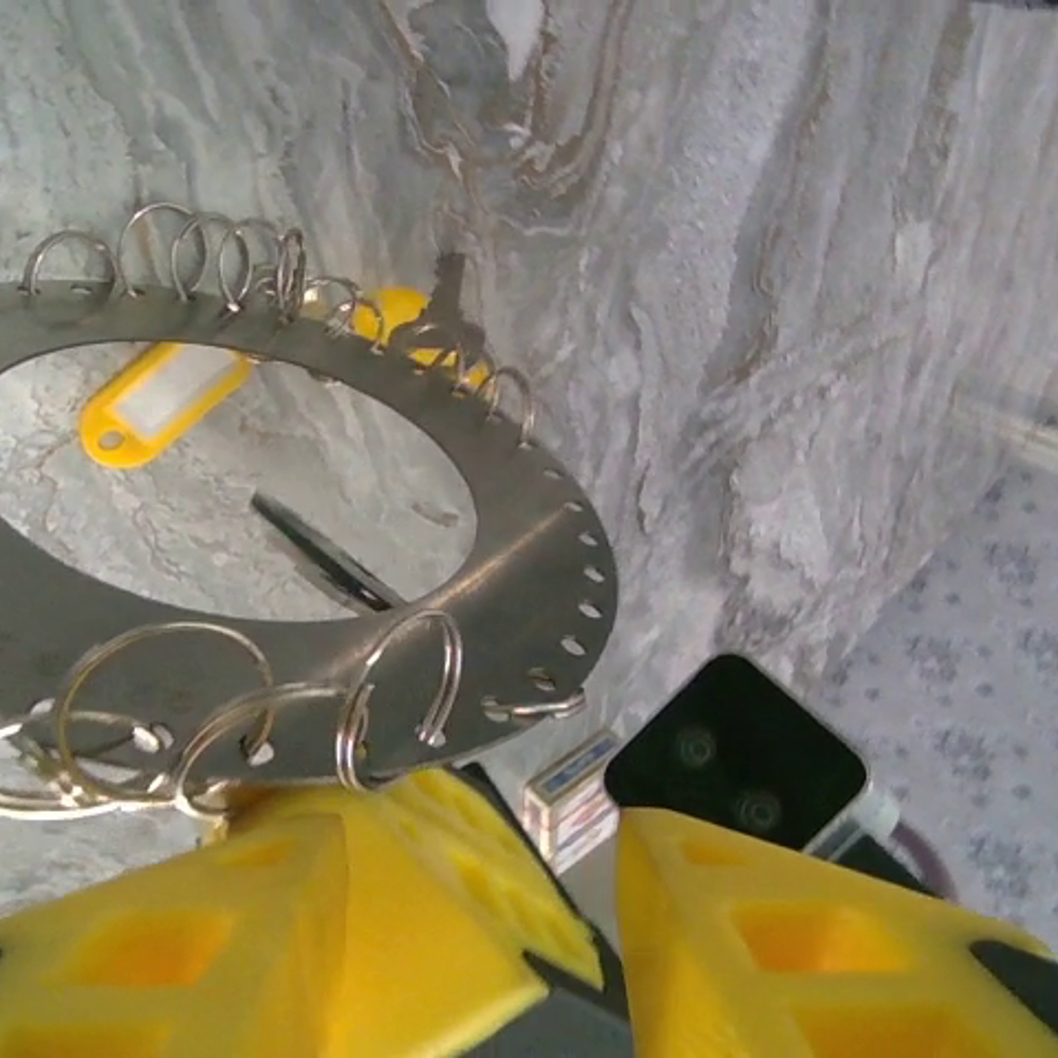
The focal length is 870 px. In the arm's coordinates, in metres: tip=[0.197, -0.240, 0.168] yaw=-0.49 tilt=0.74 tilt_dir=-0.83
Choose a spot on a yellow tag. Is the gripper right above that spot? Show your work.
Yellow tag: at (168, 406)
Spot straight below the gripper: (343, 716)
Gap right in the image ≈ 0.030 m (as if seen from straight overhead; perspective puts the point's pixel left of the landing spot)
Gap up in the image ≈ -0.022 m (as if seen from straight overhead; perspective puts the point's pixel above the landing spot)
Image right, in the arm's axes = (cos(yaw), sin(yaw)) = (cos(-0.49), sin(-0.49)) = (0.882, -0.471)
Image up, in the arm's axes = (-sin(yaw), cos(yaw)) = (0.471, 0.882)
Move = gap right × image right + gap up × image up = 0.030 × (0.882, -0.471) + (-0.022) × (0.471, 0.882) = (0.016, -0.034) m
Target = tip + move = (0.197, -0.240) + (0.016, -0.034) = (0.213, -0.274) m
Distance to move = √(0.016² + (-0.034)²) = 0.038 m
Lined up (within 0.02 m)? 0.038 ≥ 0.02, so no
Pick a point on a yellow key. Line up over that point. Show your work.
Yellow key: at (393, 311)
Spot straight below the gripper: (343, 716)
Gap right in the image ≈ 0.098 m
Gap up in the image ≈ -0.019 m (as if seen from straight overhead; perspective puts the point's pixel above the landing spot)
Image right, in the arm's axes = (cos(yaw), sin(yaw)) = (cos(-0.49), sin(-0.49)) = (0.882, -0.471)
Image up, in the arm's axes = (-sin(yaw), cos(yaw)) = (0.471, 0.882)
Move = gap right × image right + gap up × image up = 0.098 × (0.882, -0.471) + (-0.019) × (0.471, 0.882) = (0.077, -0.063) m
Target = tip + move = (0.197, -0.240) + (0.077, -0.063) = (0.274, -0.303) m
Distance to move = √(0.077² + (-0.063)²) = 0.099 m
Lined up before the move (within 0.02 m)? 0.099 ≥ 0.02, so no
